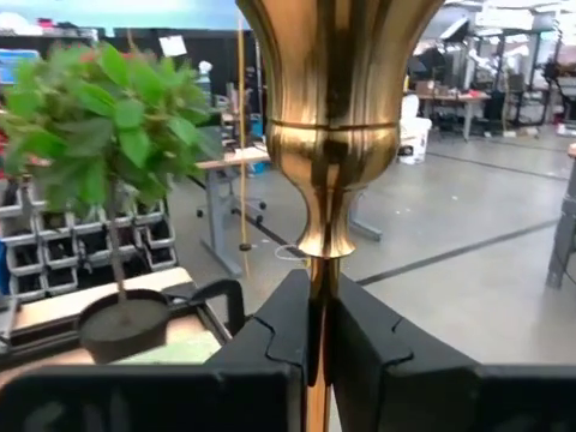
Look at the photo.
- Where along the depth axis is the thin stem located at [317, 402], counting from the camera, in inches? Format: JSON
- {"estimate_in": 3.6}
- Checking: how far is point [541, 138] from the thin stem located at [317, 402], in inches? Format: JSON
- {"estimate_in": 268.8}
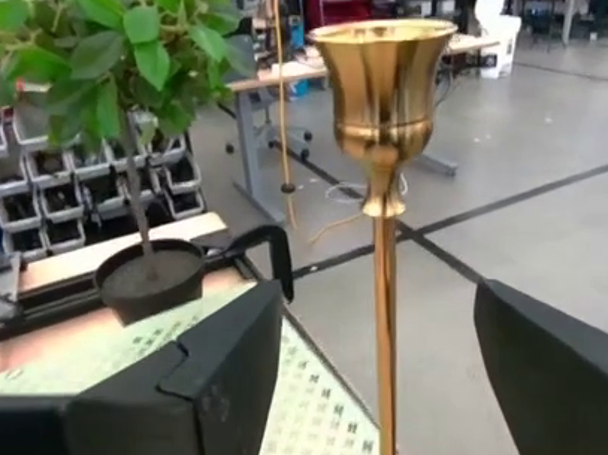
- Where along the depth axis is point [471, 248], counting from the camera, in inches? Format: JSON
- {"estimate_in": 89.4}
- Checking: how far is point [499, 12] from point [339, 406], in inches? Format: JSON
- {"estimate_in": 226.1}
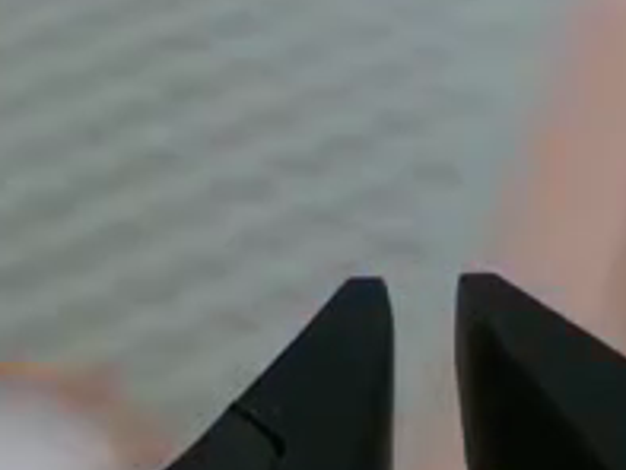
- Where along the depth axis is point [586, 198], counting from the camera, in inches? Format: JSON
- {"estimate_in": 13.3}
- Checking: how far is point [586, 198] from point [141, 36], in inches? Format: JSON
- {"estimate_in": 7.3}
